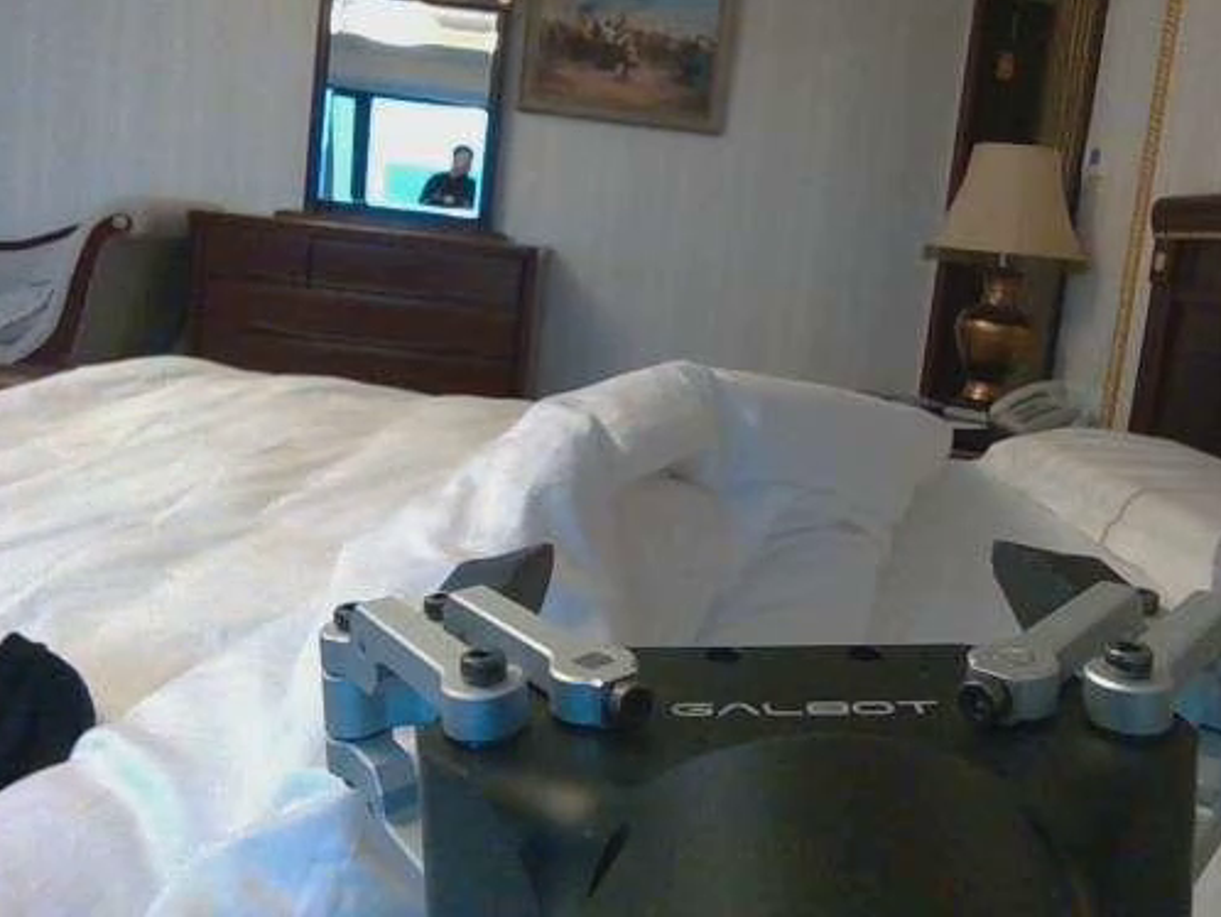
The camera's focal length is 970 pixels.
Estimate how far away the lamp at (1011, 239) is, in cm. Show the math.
Physical size ≈ 57.6 cm
Edge pixels: (959, 352), (1054, 150)
Apparent size = √((1054 - 959)² + (352 - 150)²) = 223 px
Distance = focal length · physical size / apparent size = 970 · 57.6 / 223 = 250.5 cm
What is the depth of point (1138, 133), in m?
2.363
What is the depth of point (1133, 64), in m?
2.421
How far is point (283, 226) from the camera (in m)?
3.143
